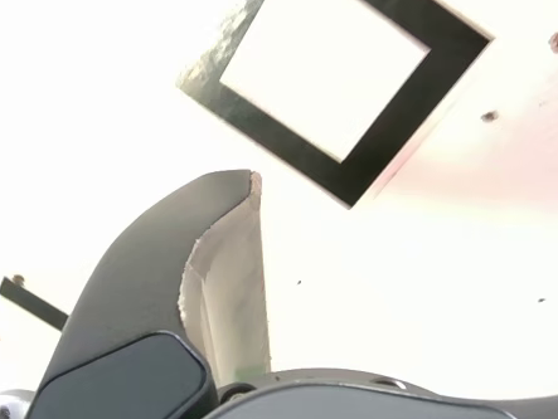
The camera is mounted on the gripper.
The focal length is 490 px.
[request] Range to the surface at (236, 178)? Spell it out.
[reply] ten centimetres
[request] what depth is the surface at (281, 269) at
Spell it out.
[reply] twenty-seven centimetres
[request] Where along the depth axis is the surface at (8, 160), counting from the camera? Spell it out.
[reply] twenty-seven centimetres
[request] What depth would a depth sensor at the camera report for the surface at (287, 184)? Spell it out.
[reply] twenty-five centimetres
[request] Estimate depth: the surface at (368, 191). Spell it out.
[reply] twenty-four centimetres
